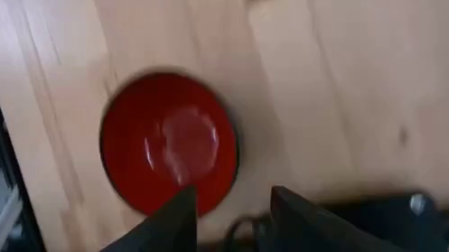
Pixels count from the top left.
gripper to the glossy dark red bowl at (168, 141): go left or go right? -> left
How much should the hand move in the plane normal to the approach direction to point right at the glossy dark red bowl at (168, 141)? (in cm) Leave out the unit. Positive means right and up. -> [-4, -2]
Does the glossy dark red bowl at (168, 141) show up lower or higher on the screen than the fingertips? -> higher
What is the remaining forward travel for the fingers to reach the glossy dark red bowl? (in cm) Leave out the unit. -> 14
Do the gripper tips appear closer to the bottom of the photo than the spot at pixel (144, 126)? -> yes
